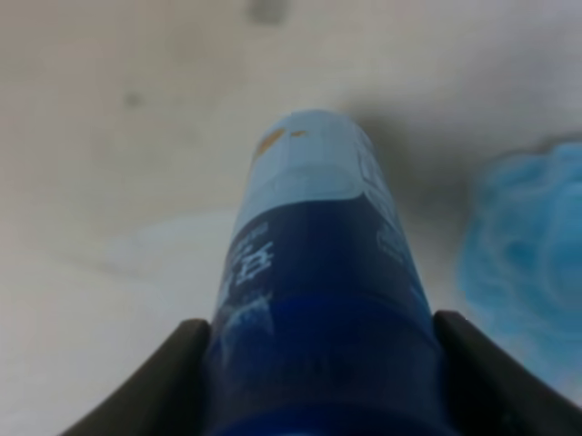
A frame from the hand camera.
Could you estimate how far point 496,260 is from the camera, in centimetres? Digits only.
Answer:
32.6
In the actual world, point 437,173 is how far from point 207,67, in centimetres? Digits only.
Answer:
15.9
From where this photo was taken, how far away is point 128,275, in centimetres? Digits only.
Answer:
34.1
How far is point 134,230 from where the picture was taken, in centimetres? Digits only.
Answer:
33.7
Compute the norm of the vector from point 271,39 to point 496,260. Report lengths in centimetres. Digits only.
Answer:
18.7
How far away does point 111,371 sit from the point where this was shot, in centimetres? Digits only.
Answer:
34.7
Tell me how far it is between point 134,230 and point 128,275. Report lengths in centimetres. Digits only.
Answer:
2.8
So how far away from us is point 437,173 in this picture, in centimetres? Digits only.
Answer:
35.9
